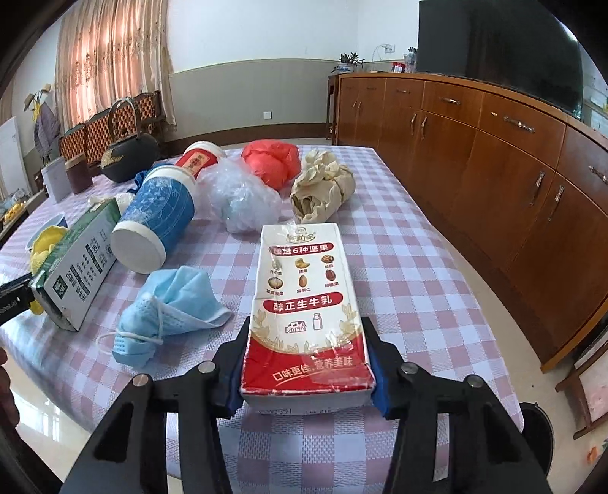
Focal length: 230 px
(1) how wide would u say the red milk carton @ (307, 300) is
(Unit: centimeters)
Solution: 4.9 cm
(2) Let me know the depth of the red milk carton @ (307, 300). (Unit: centimeters)
Solution: 11.0 cm
